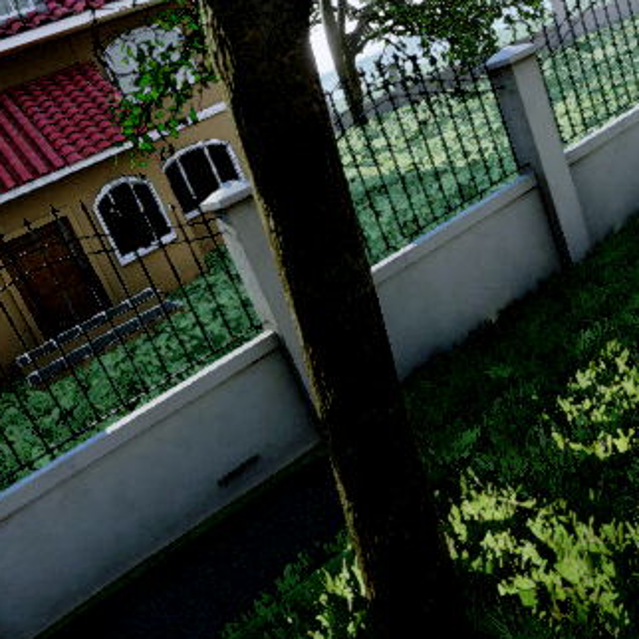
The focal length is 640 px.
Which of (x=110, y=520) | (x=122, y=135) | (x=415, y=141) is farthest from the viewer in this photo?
(x=415, y=141)

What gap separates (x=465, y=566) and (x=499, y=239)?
3.98 meters

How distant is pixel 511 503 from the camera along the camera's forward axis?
4.32 metres

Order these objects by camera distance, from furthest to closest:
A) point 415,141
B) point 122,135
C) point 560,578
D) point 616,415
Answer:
point 415,141 > point 122,135 > point 616,415 > point 560,578

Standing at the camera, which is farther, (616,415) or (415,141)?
(415,141)

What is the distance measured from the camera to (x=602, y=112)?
532 inches

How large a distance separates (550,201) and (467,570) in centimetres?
466

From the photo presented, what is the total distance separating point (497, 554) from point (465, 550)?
188mm

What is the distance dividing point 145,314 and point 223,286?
1.60m

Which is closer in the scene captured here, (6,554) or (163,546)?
(6,554)

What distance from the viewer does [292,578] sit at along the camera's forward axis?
177 inches

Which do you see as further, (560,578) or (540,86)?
(540,86)

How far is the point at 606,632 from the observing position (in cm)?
355

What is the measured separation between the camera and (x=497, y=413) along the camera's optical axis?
5367 millimetres

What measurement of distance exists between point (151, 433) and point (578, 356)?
365 cm

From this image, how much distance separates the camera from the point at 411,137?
20.5 metres

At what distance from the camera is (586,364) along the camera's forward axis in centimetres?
555

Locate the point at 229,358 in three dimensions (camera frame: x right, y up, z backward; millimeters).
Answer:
(-828, -326, -5639)

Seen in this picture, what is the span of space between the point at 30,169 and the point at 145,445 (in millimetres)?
8693

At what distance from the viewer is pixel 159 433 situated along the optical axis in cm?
536

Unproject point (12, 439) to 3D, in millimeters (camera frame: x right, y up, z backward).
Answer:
(-4212, -1617, -8429)

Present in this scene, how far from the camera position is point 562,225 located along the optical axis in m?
7.50

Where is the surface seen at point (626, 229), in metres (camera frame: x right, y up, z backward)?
(3.76, 1.16, -8.22)
